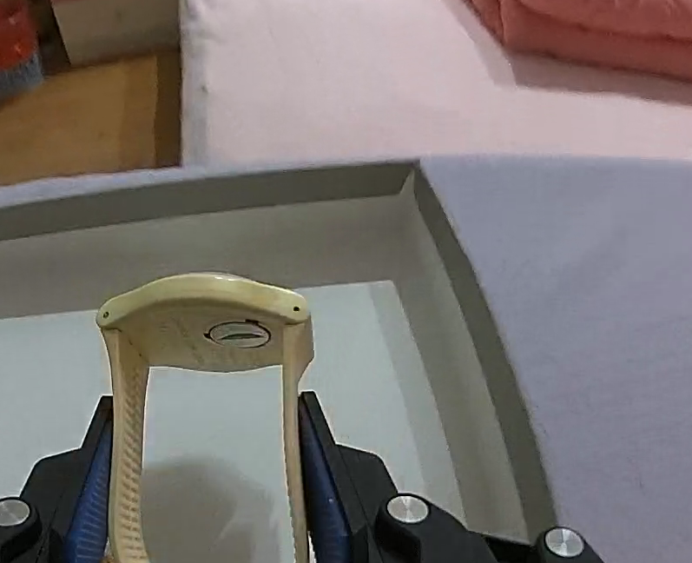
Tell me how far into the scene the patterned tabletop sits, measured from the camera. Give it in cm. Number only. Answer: no patterned tabletop in this image
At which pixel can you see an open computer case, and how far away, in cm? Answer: not in view
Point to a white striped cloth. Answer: not in the image
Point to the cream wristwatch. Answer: x=211, y=407
